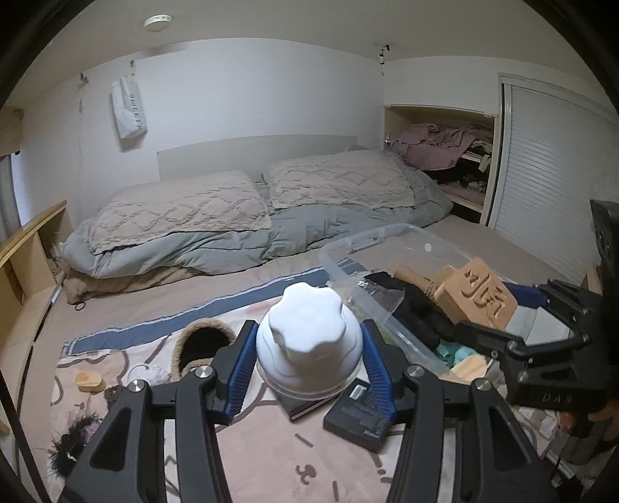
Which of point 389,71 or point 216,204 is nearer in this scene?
point 216,204

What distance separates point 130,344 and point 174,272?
0.313 m

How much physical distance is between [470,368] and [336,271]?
0.266 metres

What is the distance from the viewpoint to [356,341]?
10.1 centimetres

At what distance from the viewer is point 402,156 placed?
4.316 ft

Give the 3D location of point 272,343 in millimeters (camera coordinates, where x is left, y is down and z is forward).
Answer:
(15, 32, 97)

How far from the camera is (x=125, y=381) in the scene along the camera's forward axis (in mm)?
364

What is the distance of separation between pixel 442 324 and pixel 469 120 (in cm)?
133.9

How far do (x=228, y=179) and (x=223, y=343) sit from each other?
651 mm

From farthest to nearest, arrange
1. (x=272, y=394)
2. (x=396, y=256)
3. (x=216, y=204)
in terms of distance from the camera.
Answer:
(x=216, y=204) → (x=396, y=256) → (x=272, y=394)

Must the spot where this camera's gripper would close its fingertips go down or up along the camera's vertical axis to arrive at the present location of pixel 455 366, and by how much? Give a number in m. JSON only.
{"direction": "down", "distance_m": 0.106}

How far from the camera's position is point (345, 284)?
0.373 metres

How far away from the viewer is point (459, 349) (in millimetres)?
312

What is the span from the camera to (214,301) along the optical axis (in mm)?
621

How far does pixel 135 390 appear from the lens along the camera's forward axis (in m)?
0.059

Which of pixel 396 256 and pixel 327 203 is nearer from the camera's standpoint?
pixel 396 256

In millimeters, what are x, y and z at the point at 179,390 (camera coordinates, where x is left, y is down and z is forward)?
(44, 41, 65)

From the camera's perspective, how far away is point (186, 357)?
0.423 metres

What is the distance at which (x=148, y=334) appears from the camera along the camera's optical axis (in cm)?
49.0

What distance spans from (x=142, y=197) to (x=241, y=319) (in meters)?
0.619

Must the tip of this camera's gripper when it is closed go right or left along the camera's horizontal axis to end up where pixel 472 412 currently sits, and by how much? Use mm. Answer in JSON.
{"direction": "right", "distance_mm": 54}

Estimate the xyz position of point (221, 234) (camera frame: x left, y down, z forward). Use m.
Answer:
(0.288, -0.110, 0.750)

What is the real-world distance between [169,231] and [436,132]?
4.863ft

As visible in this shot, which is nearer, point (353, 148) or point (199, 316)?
point (199, 316)

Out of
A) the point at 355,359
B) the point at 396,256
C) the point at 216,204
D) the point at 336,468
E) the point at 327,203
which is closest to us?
the point at 355,359

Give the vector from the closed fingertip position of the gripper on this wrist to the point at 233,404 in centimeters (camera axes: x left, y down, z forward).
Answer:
(2.6, 1.3, -5.9)

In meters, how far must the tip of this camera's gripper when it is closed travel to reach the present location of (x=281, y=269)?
0.657
